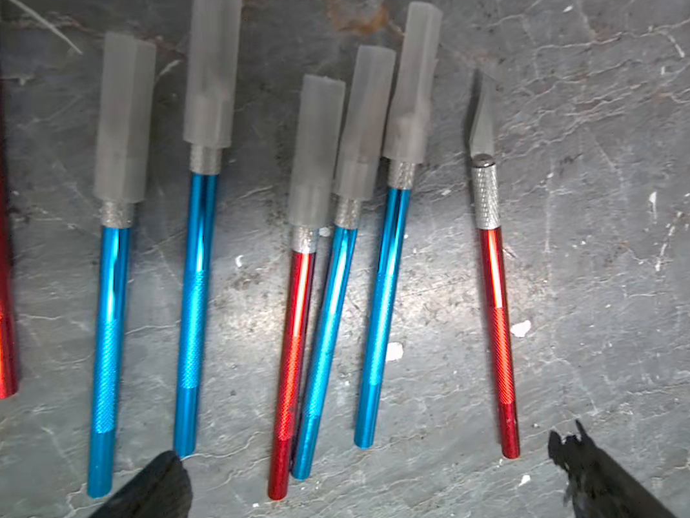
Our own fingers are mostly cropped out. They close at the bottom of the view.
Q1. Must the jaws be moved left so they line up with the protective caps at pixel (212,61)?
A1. Yep.

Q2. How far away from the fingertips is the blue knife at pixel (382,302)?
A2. Approximately 5.8cm.

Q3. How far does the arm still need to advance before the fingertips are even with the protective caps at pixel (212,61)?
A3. Approximately 5.7cm.

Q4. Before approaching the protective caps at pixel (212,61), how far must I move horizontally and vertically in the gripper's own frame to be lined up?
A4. 4.4cm to the left, 7.5cm up.

